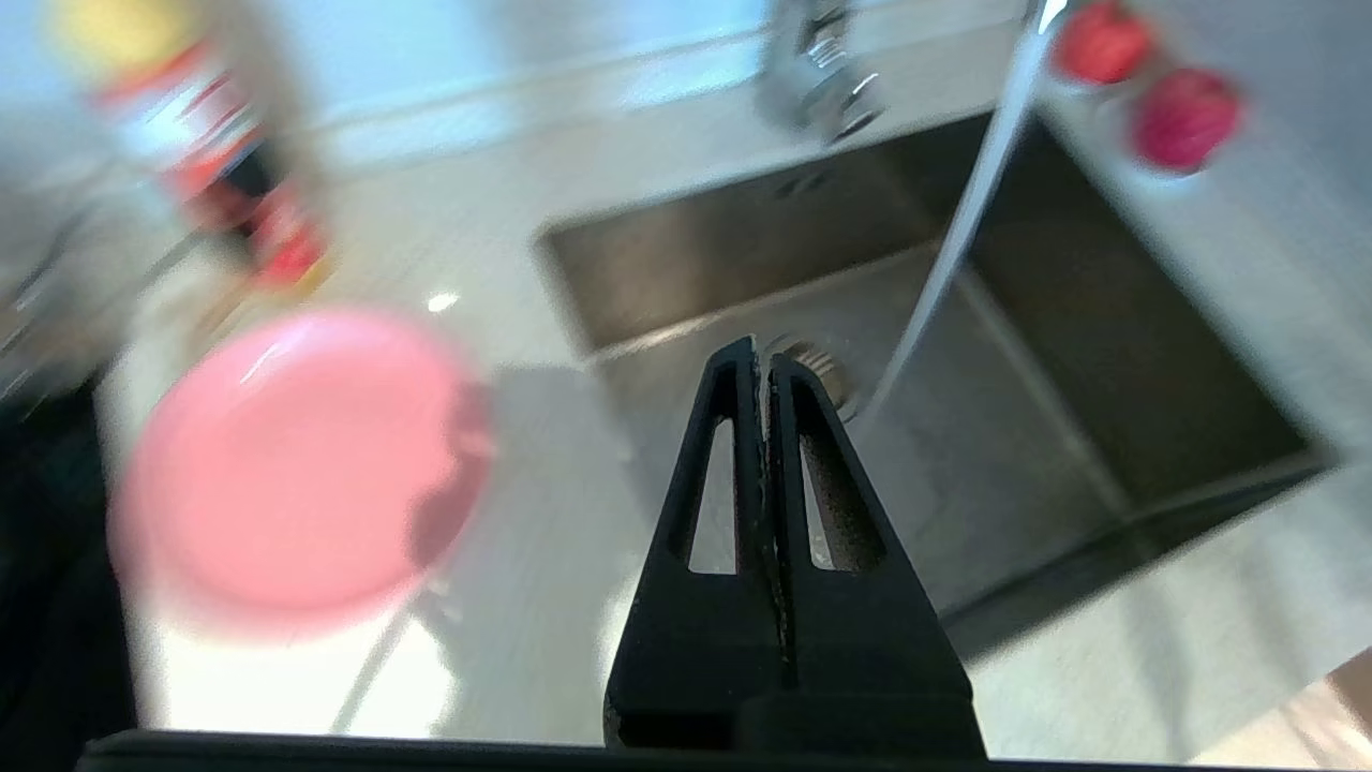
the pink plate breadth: 195 mm
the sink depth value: 657 mm
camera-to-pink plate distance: 433 mm
